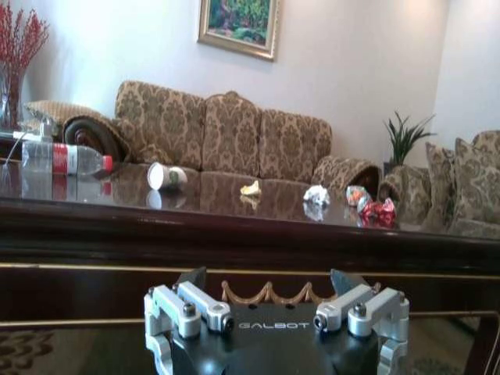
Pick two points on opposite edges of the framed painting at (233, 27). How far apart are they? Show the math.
Real size ≈ 81.3 cm
Opposite edges: (198, 24), (277, 31)
Size in the image = √((277 − 198)² + (31 − 24)²) = 79 px
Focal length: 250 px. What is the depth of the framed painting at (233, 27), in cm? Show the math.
Distance from the camera = focal length × real size ÷ size in the image = 250 × 81.3 ÷ 79 = 257.3 cm
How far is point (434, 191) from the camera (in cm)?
170.6
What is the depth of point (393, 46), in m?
3.017
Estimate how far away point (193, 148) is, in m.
2.251
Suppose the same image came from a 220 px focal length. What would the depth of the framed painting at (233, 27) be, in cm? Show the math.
Distance from the camera = focal length × real size ÷ size in the image = 220 × 81.3 ÷ 79 = 226.4 cm
